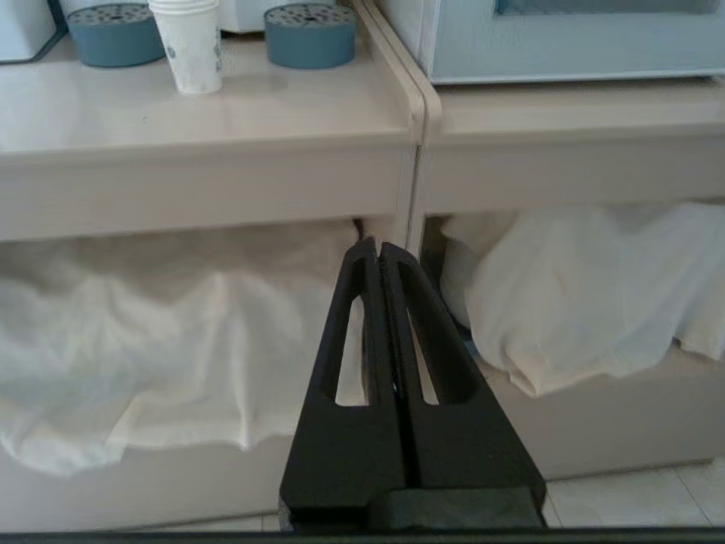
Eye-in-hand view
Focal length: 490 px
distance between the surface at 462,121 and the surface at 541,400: 58 centimetres
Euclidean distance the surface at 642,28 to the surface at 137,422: 86 centimetres
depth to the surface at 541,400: 89 centimetres
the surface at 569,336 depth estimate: 86 centimetres
